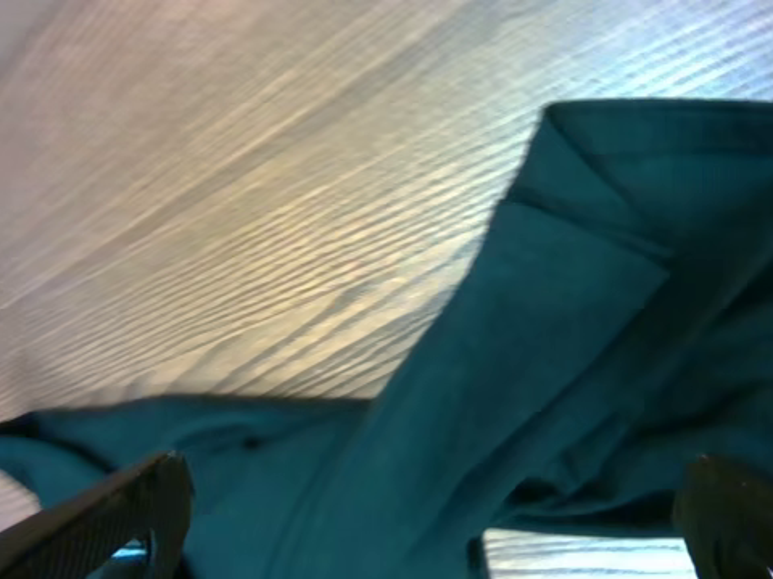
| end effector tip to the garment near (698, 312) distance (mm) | 148 |
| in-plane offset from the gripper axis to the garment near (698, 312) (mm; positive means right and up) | 101, -21 |
